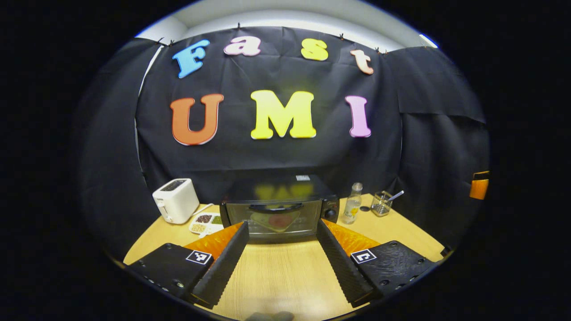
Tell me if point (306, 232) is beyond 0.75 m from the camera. no
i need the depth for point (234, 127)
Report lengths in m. ~0.633 m
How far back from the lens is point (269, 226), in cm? ~36.5 cm
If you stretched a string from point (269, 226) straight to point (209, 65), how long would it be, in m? ~0.929 m
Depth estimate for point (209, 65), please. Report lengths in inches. ~20.9 in
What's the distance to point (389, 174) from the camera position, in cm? ~81.7 cm
